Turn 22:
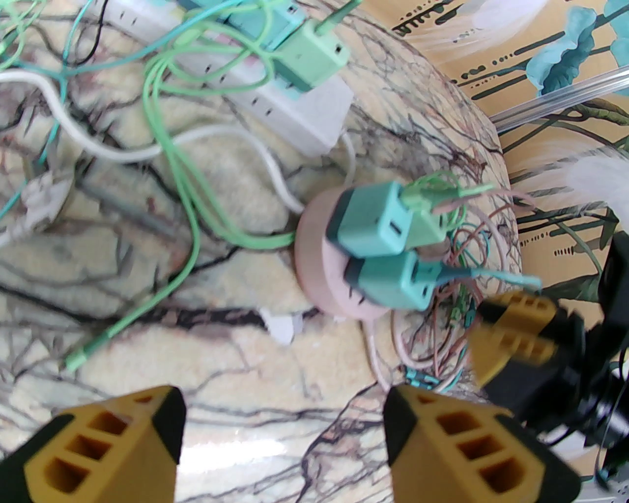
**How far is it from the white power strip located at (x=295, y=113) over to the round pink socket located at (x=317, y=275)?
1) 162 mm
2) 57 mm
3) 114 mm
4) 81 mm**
3

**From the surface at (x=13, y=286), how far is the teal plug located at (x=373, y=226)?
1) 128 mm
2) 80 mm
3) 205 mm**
3

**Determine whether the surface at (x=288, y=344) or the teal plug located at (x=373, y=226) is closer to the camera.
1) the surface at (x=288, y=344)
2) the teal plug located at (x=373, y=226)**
2

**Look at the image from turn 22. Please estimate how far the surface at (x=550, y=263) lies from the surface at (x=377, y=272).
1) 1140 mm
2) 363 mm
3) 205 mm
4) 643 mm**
4

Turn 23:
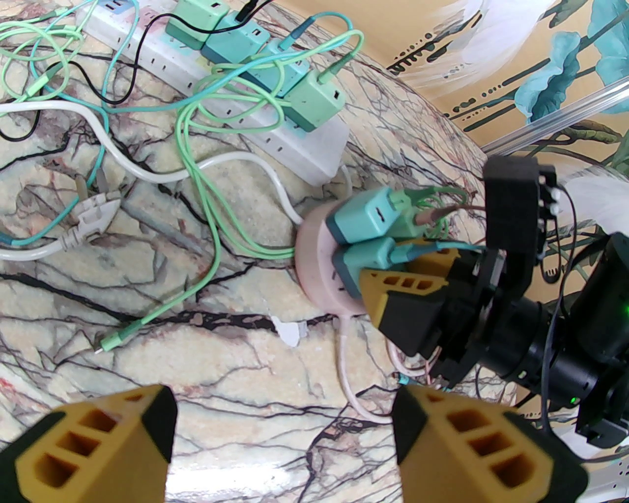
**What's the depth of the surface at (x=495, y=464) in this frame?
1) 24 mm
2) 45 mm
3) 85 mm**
2

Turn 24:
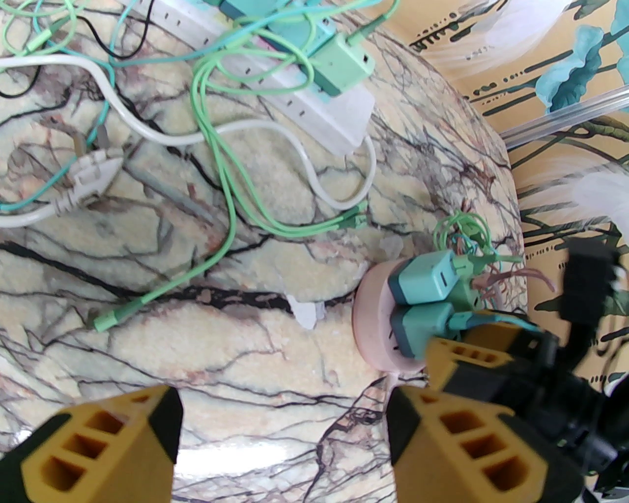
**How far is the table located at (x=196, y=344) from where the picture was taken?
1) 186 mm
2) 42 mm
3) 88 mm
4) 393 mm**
1

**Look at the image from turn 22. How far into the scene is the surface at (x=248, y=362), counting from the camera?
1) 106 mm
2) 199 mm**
2

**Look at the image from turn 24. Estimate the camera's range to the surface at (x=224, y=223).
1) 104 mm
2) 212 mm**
2

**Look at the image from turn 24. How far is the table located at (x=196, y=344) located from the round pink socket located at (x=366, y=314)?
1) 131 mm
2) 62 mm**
1

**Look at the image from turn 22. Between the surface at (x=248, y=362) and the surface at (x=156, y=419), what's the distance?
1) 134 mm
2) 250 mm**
1

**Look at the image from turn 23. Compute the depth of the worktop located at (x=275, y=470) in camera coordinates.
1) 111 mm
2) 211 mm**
2

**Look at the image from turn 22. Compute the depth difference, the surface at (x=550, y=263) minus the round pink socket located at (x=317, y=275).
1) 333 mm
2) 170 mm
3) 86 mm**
1

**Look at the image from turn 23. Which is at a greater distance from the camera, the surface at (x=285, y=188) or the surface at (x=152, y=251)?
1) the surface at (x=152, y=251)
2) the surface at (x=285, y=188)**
2

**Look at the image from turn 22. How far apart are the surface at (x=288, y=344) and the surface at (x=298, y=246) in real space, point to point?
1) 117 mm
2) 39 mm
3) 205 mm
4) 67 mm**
4

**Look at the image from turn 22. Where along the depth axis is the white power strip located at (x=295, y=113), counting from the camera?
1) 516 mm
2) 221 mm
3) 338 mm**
2

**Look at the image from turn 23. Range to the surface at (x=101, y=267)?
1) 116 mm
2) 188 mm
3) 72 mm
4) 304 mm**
2

